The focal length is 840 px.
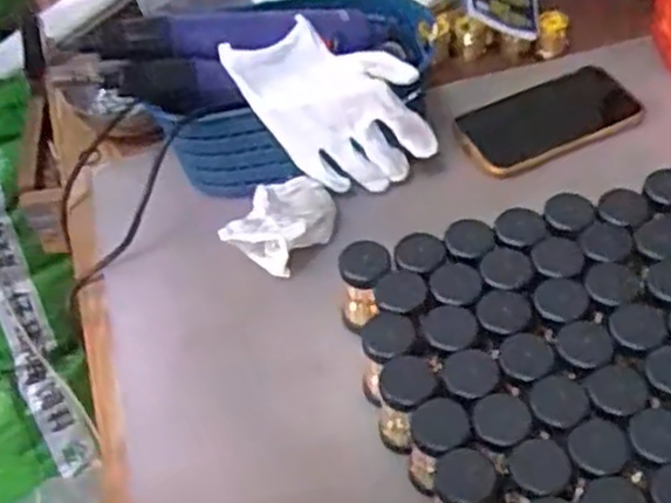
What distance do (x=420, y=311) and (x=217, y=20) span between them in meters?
0.282

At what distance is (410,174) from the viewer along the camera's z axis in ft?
2.217

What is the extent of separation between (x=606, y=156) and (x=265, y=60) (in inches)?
11.26

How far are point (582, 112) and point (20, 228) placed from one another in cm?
58.8

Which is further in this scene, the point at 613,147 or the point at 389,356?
the point at 613,147

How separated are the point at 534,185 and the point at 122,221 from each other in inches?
13.95

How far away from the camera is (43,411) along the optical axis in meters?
0.989

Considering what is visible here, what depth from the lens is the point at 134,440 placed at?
1.866ft

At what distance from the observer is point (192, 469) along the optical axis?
550 mm

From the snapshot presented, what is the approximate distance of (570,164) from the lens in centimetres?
69.1

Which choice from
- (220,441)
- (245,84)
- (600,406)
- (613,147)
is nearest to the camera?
(600,406)

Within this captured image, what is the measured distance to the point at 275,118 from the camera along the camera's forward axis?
624 millimetres

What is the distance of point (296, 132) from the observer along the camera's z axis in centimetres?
63.3

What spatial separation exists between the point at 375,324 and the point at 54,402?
59.6 cm

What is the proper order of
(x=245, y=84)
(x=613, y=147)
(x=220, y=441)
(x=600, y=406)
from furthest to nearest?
(x=613, y=147) > (x=245, y=84) > (x=220, y=441) > (x=600, y=406)

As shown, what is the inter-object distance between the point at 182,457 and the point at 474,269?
231mm

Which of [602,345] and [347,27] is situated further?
[347,27]

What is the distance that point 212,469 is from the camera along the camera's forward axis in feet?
1.802

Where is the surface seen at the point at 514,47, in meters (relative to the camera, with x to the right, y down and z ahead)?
(0.160, -0.179, 0.765)

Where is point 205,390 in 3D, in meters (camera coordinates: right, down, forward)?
(-0.092, 0.099, 0.594)

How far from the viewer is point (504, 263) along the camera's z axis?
1.784ft

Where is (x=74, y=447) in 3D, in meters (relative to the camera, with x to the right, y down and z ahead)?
(-0.318, 0.241, 1.017)

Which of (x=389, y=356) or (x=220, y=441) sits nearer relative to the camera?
(x=389, y=356)
